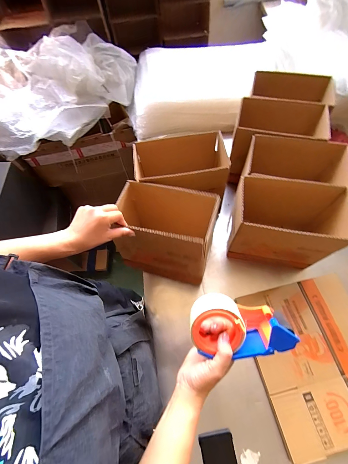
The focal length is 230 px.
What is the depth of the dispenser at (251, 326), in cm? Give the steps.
Edges: (190, 330), (299, 339)
Real size ~ 17.4 cm
Size in pixels = sqrt((299 - 190)**2 + (339 - 330)**2) = 109 px
Distance = focal length * real size / size in pixels = 230 * 17.4 / 109 = 36.7 cm
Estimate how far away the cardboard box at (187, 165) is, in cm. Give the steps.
Edges: (133, 165), (230, 165)
Real size ~ 26.4 cm
Size in pixels = 230 - 133 = 97 px
Distance = focal length * real size / size in pixels = 230 * 26.4 / 97 = 62.6 cm
